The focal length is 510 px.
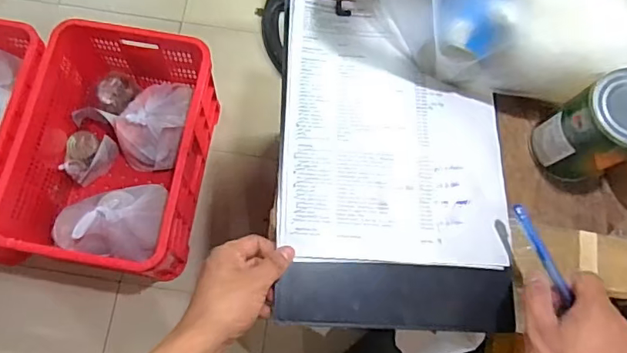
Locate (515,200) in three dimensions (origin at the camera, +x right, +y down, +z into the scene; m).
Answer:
(0.202, 0.024, 0.531)

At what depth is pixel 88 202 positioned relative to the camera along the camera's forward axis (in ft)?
3.914

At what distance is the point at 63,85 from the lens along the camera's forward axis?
1192 mm

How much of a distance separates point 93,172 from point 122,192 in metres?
0.115

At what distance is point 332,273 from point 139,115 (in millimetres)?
900

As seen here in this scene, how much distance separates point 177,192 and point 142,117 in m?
0.279

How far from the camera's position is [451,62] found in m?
0.502

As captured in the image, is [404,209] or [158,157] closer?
[404,209]

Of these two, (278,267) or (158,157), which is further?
(158,157)

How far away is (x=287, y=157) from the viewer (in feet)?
1.652

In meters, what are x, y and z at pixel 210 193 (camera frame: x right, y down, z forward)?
(-0.278, 0.046, 1.350)

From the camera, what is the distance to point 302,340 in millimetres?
1314

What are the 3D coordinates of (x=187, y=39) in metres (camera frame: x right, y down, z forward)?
(-0.292, -0.316, 1.139)

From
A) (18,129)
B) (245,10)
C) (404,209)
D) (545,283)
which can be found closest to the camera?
(545,283)

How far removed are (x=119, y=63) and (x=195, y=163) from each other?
1.098ft

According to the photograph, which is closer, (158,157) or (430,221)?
(430,221)

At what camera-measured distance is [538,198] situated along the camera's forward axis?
0.539 m

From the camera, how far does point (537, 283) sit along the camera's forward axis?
45.8cm

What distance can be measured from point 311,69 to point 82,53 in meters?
0.991

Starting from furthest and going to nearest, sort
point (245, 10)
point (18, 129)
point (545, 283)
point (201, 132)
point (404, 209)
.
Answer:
point (245, 10) → point (201, 132) → point (18, 129) → point (404, 209) → point (545, 283)

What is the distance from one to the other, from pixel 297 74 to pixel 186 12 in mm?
1143

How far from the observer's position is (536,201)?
0.539 metres

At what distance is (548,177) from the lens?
0.545m
